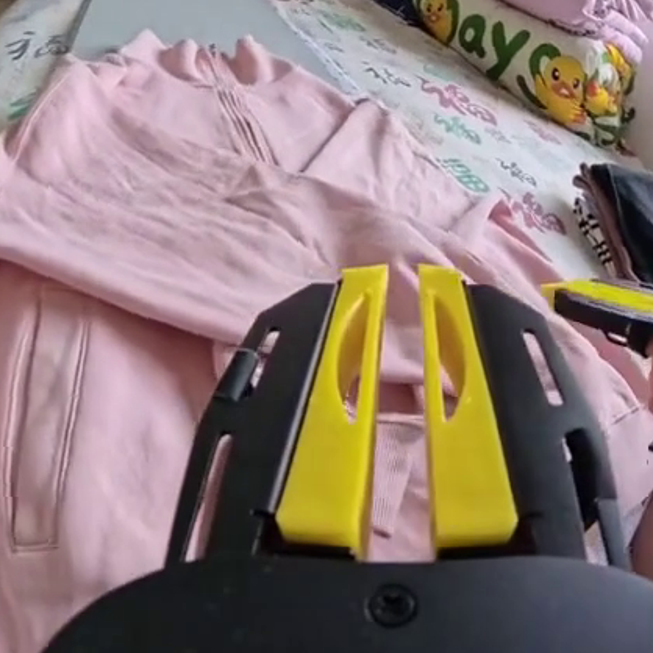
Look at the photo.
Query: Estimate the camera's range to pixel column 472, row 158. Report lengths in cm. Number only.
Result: 57.4
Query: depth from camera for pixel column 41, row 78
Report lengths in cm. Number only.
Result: 39.1
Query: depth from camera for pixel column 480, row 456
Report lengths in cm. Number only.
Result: 7.2
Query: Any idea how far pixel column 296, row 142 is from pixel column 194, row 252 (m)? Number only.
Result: 0.201
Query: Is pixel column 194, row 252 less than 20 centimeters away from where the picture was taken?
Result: no
